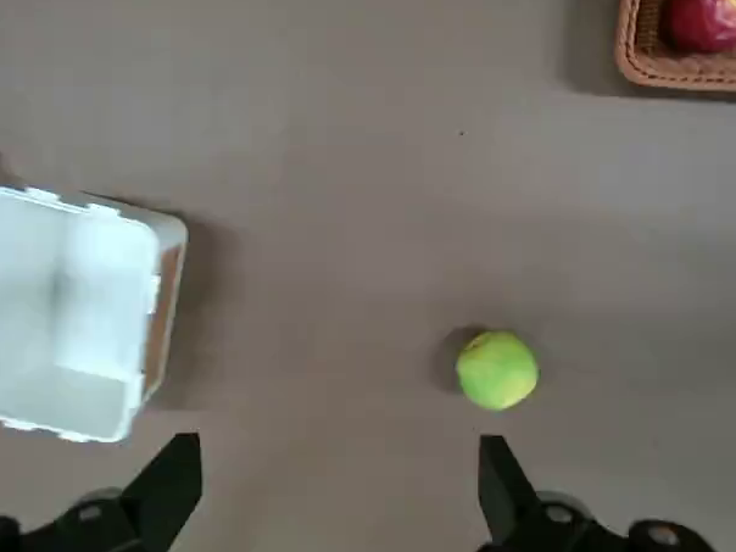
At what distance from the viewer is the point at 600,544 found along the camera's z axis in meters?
0.092

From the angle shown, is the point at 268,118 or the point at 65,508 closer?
the point at 268,118

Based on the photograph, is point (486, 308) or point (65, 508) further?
point (65, 508)

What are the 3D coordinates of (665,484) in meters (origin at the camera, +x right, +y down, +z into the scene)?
(0.384, 0.269, 0.596)

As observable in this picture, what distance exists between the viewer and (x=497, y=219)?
0.515 metres

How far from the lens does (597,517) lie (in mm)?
604

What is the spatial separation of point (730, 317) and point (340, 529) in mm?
540

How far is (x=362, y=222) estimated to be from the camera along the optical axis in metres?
0.510

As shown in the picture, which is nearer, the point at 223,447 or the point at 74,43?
the point at 74,43

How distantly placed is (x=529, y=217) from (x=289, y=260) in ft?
0.870

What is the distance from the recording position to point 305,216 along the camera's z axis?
0.507 metres

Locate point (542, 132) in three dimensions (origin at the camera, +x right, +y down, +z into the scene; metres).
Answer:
(0.182, -0.150, 0.495)

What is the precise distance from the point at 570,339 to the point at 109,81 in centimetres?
56.7

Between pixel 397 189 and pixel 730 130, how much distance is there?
1.175 feet

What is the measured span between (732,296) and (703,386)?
4.51 inches

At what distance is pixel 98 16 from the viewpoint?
0.458m

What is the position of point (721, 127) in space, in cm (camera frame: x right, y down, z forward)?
(37.4, -15.7, 50.0)

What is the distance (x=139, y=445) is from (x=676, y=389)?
2.149 ft

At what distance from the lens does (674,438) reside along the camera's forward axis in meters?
0.582

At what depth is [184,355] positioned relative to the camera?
21.14 inches

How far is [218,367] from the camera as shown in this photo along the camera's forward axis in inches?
21.33
